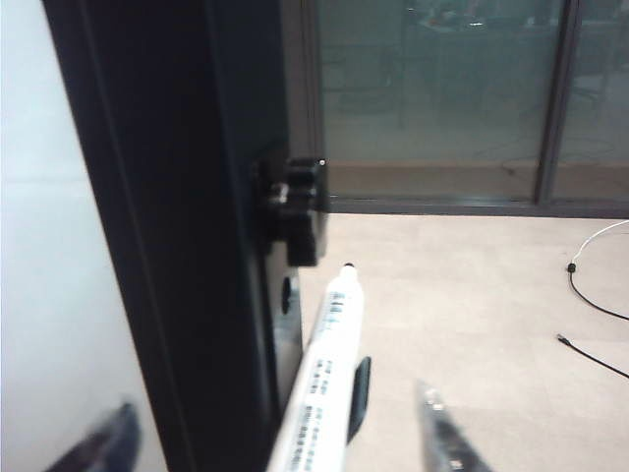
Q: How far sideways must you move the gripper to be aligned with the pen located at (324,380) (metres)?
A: Right 0.010 m.
